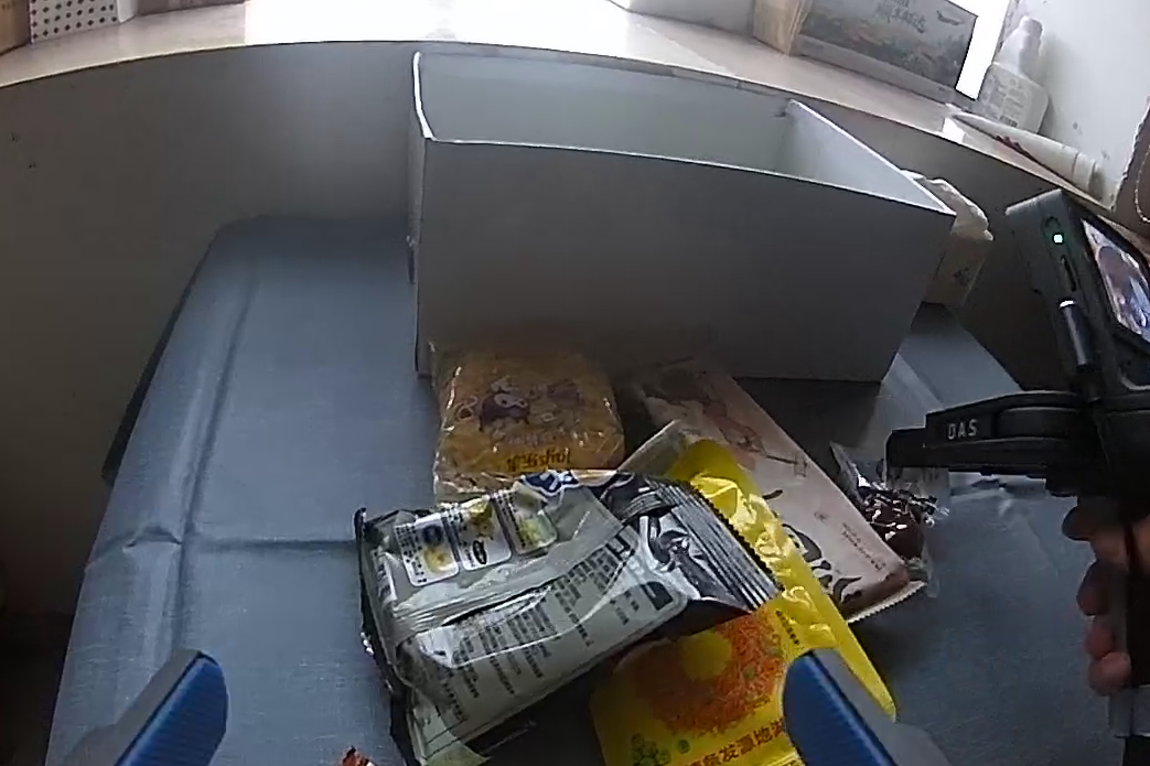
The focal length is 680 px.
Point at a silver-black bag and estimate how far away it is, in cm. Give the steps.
Location: (544, 594)
Endpoints: (377, 664), (686, 487)
Span in pixels = √((686 − 377)² + (664 − 487)²) = 356 px
Real span ≈ 11.8 cm
Depth = focal length × real span ÷ span in pixels = 680 × 11.8 ÷ 356 = 22.5 cm
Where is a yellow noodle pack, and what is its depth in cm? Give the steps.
Location: (527, 423)
Endpoints: (439, 426), (615, 402)
Span in pixels = √((615 − 439)² + (426 − 402)²) = 178 px
Real span ≈ 7.7 cm
Depth = focal length × real span ÷ span in pixels = 680 × 7.7 ÷ 178 = 29.4 cm
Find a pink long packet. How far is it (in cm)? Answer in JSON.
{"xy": [786, 489], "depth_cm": 26.7}
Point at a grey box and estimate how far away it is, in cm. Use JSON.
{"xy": [665, 269], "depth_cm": 30.4}
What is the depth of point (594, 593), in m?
0.201
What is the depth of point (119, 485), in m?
0.263
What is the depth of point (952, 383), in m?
0.396
